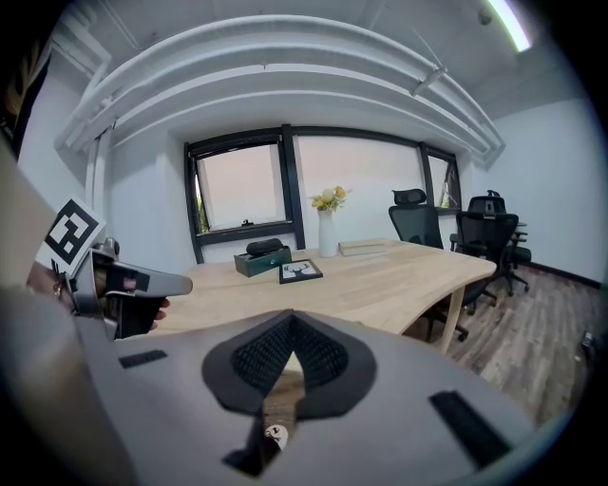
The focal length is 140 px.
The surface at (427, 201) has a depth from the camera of 57.0 in.
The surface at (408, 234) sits 39.6 in from the camera.
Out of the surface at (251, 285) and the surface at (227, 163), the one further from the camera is the surface at (227, 163).
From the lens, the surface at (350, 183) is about 50.2 in away.
